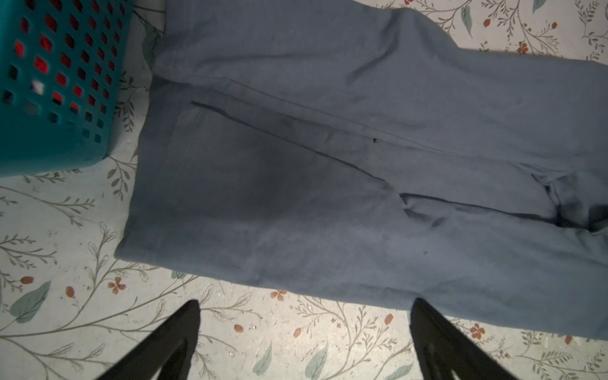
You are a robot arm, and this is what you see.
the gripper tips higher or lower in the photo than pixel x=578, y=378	higher
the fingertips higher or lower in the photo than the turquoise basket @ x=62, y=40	lower
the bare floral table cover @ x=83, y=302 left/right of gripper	left
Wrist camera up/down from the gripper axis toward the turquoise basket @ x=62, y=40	up
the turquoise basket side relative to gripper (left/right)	left
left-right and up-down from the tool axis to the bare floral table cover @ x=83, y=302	17.1 cm left and 6.0 cm down
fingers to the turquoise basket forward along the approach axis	7.7 cm
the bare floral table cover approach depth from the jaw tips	5.3 cm
